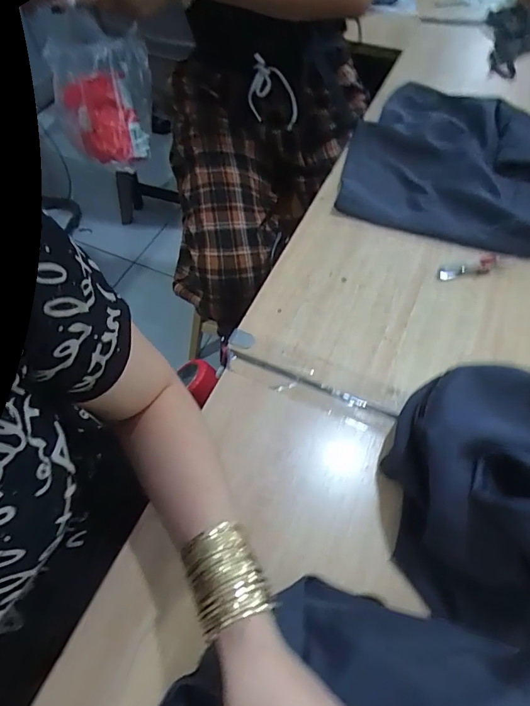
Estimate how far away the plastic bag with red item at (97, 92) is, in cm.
66.0
